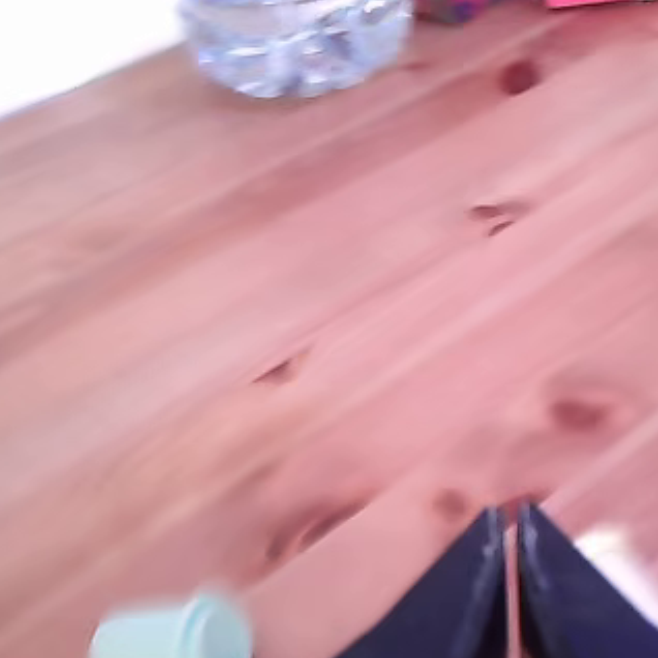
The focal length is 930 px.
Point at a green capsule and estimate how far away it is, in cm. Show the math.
Pixel: (176, 654)
Endpoints: (87, 652), (251, 652)
Span in the image = 251 - 87 = 164 px
Real span ≈ 5.2 cm
Distance from the camera = focal length · real span / span in the image = 930 · 5.2 / 164 = 29.5 cm
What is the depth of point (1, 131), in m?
0.595
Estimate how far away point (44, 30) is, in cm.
59.7
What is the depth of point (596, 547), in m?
0.307
